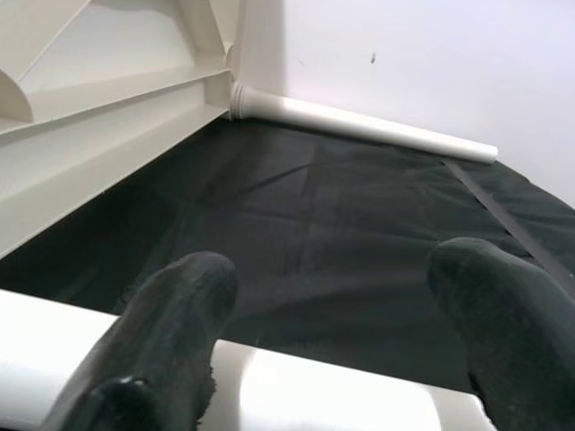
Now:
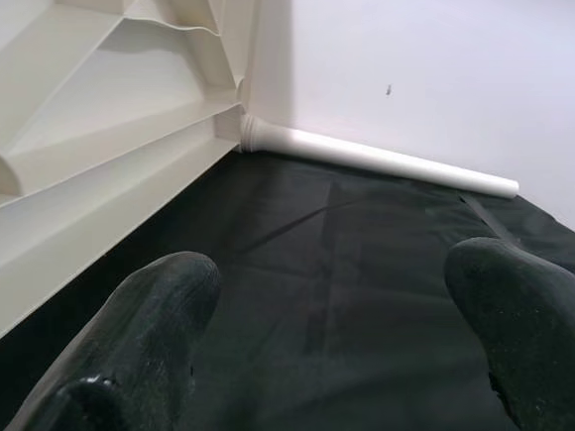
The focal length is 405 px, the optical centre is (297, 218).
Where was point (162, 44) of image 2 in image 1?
[152, 5]
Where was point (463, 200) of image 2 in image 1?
[443, 163]
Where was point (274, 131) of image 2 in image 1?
[263, 98]
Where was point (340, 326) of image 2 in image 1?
[315, 255]
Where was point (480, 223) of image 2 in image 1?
[456, 182]
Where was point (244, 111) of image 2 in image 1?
[233, 79]
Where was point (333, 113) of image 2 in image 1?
[320, 81]
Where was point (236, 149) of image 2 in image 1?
[225, 115]
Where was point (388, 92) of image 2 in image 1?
[372, 60]
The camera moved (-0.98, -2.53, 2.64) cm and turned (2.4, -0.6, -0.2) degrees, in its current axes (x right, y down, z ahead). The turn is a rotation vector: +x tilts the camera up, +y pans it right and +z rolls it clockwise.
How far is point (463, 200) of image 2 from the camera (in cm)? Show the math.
Same point in image 1: (443, 163)
Lens distortion: small
With the camera's turn undone = (443, 163) rotated by (-2.4, 0.6, 0.2) degrees = (447, 181)
Shift in y = 181 − 200 = -19 px
Pixels from centre = 181 − 218 = -37 px
Depth = (focal length × move down − pixels from centre × move ahead) ÷ shift = (405 × (-2.53) − (-37) × 2.64) ÷ (-19) = (-1024.65 − (-97.68)) ÷ (-19) = -926.97 ÷ (-19) = 48.8 cm
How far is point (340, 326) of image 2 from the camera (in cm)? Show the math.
Same point in image 1: (315, 255)
Lens distortion: small
With the camera's turn undone = (315, 255) rotated by (-2.4, 0.6, 0.2) degrees = (319, 272)
Shift in y = 272 − 326 = -54 px
Pixels from centre = 272 − 218 = 54 px
Depth = (focal length × move down − pixels from centre × move ahead) ÷ shift = (405 × (-2.53) − 54 × 2.64) ÷ (-54) = (-1024.65 − 142.56) ÷ (-54) = -1167.21 ÷ (-54) = 21.6 cm
